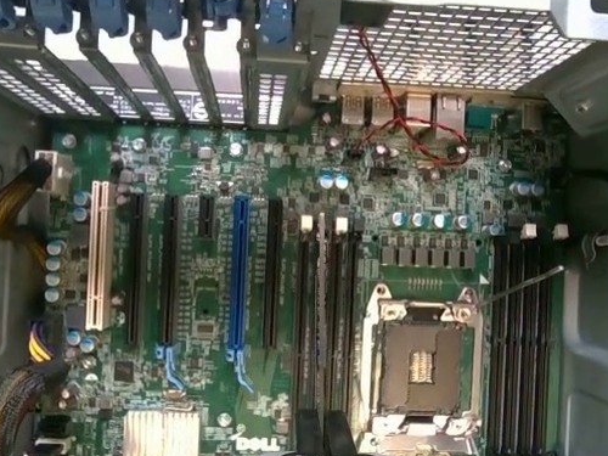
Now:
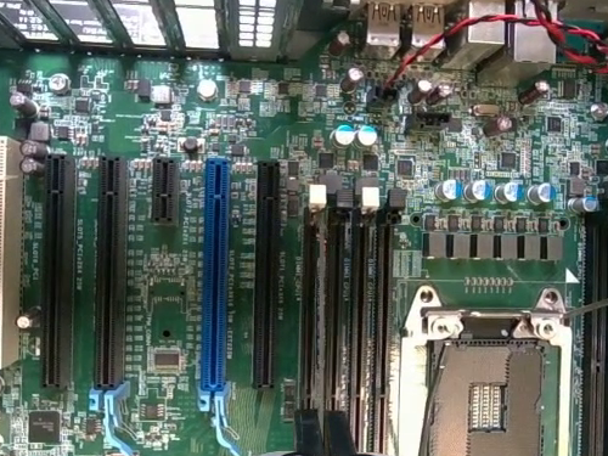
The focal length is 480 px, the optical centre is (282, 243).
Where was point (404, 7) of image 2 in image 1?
[367, 98]
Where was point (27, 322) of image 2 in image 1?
[118, 301]
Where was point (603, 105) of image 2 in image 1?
[507, 161]
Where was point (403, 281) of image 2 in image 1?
[365, 280]
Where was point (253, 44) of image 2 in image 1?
[267, 121]
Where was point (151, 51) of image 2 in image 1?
[199, 124]
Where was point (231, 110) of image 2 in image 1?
[251, 163]
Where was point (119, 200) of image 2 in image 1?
[177, 222]
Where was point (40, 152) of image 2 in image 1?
[127, 191]
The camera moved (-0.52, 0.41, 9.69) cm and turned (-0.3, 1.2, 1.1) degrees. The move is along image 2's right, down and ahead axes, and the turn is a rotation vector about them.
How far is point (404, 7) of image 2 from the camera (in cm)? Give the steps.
Match in image 1: (367, 98)
Lens distortion: small
Without the rotation = (367, 98) rotated by (0.3, -1.2, -1.1) degrees = (354, 94)
Parallax in y = 94 − 7 = 87 px
Pixels from centre = 94 − 243 = -149 px
Depth = (focal length × move down − pixels from centre × move ahead) / parallax = (480 × 0.41 − (-149) × 9.69) / 87 = (196.8 − (-1443.81)) / 87 = 1640.61 / 87 = 18.9 cm
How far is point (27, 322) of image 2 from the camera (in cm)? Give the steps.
Match in image 1: (118, 301)
Lens distortion: small
Without the rotation = (118, 301) rotated by (0.3, -1.2, -1.1) degrees = (108, 302)
Parallax in x = 108 − 27 = 81 px
Pixels from centre = 108 − 282 = -174 px
Depth = (focal length × move right − pixels from centre × move ahead) / parallax = (480 × (-0.52) − (-174) × 9.69) / 81 = (-249.6 − (-1686.06)) / 81 = 1436.46 / 81 = 17.7 cm
